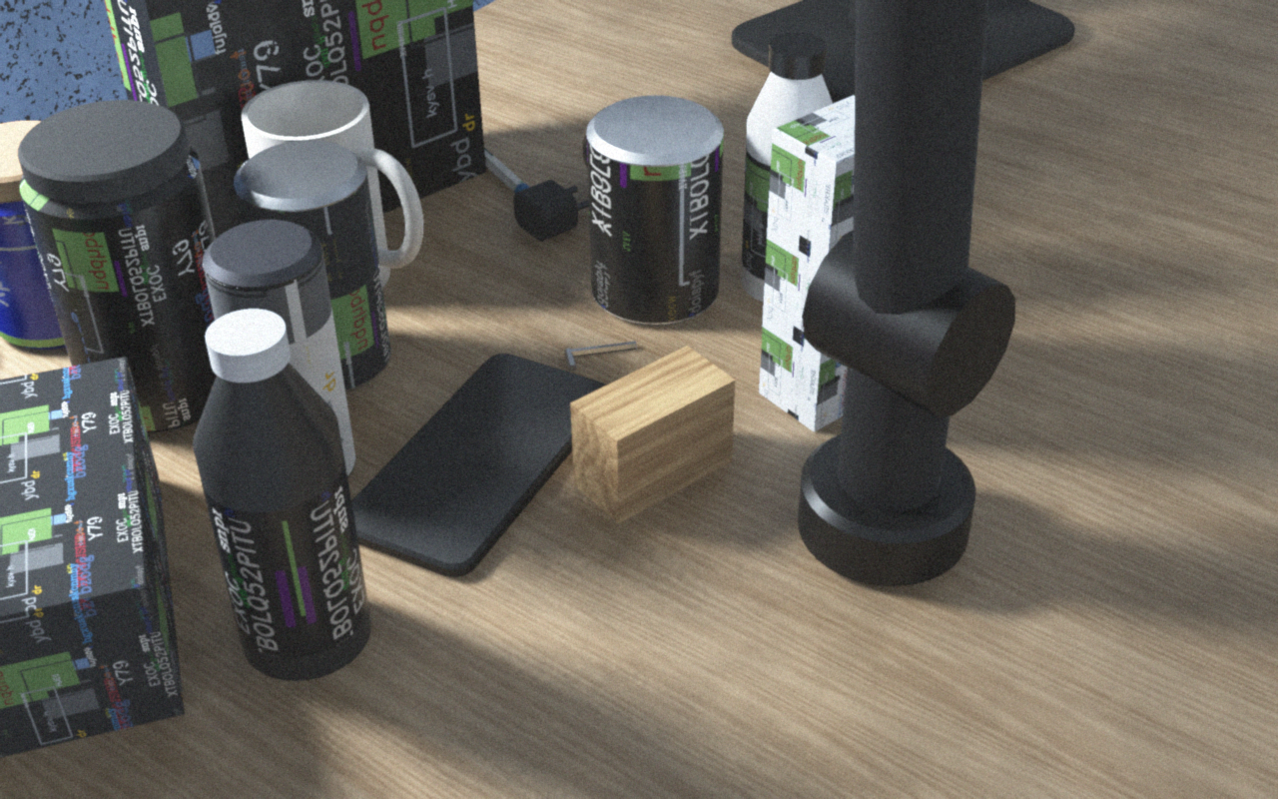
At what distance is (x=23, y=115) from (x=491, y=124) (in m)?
0.405

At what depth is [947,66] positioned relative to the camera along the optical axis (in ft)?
1.825

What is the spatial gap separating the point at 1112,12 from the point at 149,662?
2.933 feet

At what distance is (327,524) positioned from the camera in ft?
2.069

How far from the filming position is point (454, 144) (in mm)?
982

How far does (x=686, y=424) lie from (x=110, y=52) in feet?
2.416

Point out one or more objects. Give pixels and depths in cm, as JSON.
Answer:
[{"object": "block", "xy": [652, 432], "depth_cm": 73.1}, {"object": "can", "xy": [655, 209], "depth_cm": 82.4}]

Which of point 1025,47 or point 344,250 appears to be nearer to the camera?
point 344,250

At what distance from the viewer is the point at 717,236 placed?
0.862 m

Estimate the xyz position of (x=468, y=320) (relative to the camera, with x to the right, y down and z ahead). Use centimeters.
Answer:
(-9.7, -4.5, 88.3)

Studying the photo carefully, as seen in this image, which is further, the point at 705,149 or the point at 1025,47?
the point at 1025,47

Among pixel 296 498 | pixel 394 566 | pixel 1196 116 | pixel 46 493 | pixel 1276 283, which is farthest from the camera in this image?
pixel 1196 116

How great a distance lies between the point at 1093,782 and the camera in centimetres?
62.7

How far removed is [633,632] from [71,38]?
0.786 meters

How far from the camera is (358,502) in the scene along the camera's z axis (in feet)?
2.461

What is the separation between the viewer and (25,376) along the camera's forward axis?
0.717 m

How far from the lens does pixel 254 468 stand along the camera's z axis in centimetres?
60.0

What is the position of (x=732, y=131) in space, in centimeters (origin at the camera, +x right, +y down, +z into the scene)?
(6.3, -18.2, 105.3)
